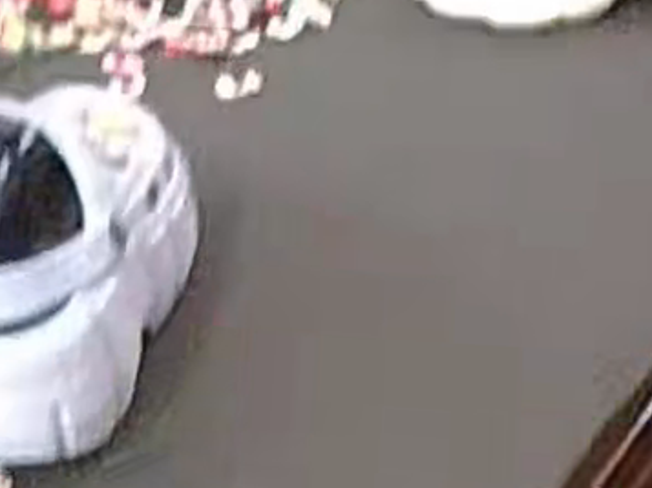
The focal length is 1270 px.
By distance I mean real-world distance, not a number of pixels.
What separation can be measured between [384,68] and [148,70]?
0.173 m

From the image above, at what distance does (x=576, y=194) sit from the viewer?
909 mm

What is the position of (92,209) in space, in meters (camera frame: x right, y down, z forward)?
(-0.105, -0.016, 0.565)

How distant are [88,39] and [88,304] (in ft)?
1.528

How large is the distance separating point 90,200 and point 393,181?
0.392 meters

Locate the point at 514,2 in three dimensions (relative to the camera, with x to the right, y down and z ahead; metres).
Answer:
(0.133, -0.171, 0.927)

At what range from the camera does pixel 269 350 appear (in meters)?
0.779

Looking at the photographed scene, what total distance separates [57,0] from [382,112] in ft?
0.924

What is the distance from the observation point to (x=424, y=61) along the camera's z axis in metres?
0.946

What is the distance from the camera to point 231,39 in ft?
3.108

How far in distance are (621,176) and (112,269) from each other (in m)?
0.459

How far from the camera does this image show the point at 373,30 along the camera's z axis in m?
0.958

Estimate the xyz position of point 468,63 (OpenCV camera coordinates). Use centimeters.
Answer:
(10.2, -13.1, 94.2)

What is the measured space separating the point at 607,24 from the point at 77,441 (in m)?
0.563

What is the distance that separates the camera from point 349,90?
0.937m

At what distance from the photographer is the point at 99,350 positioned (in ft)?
1.756

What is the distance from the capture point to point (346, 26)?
0.960 metres

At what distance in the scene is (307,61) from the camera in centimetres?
94.3
